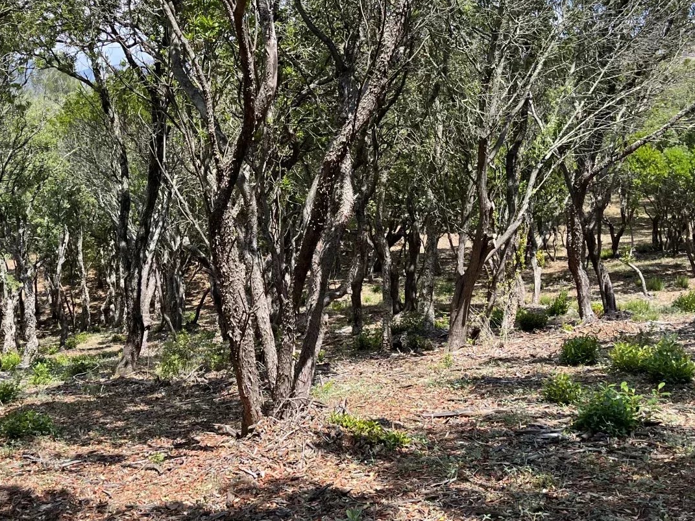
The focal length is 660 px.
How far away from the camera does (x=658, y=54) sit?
13.7 meters

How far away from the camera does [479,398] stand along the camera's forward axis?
32.2ft

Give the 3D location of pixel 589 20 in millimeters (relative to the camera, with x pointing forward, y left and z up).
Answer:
(12459, -4549, 4545)

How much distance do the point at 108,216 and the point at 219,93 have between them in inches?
608

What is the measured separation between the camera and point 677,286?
25023 mm

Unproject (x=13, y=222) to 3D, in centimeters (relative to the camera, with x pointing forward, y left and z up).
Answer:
(2202, 1150, 130)

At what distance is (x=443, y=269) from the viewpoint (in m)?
39.0

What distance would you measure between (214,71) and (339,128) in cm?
321

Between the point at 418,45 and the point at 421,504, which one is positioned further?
the point at 418,45

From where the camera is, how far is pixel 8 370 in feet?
60.3

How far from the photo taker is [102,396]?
12574mm

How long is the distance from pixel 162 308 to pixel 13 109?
324 inches

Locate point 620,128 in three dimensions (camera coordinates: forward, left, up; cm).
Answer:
(1474, -592, 291)

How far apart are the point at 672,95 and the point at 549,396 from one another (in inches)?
576

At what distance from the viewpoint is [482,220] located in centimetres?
1244

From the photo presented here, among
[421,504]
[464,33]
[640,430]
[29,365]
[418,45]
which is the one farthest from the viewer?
[29,365]

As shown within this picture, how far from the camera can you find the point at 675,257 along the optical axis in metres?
37.4

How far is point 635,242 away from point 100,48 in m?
41.2

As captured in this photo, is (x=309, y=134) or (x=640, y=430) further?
(x=309, y=134)

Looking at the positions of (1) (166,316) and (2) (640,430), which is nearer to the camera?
(2) (640,430)

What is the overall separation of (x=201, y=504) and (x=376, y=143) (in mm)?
6226

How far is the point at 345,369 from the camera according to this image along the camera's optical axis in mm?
13503

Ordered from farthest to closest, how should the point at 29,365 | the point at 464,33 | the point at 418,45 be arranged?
1. the point at 29,365
2. the point at 464,33
3. the point at 418,45
